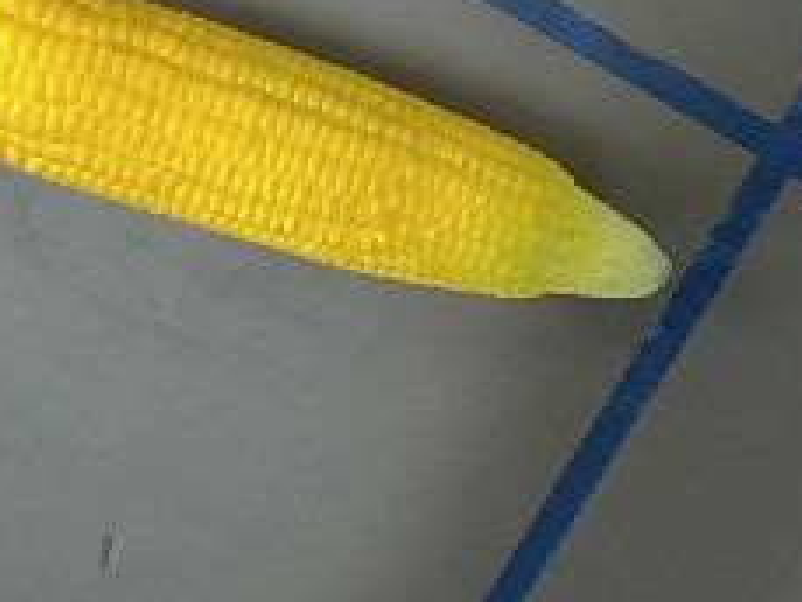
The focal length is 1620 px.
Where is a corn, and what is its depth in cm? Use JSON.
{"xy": [141, 103], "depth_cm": 38.6}
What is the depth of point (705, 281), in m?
0.43
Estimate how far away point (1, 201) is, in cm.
44.0
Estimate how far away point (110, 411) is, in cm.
44.9
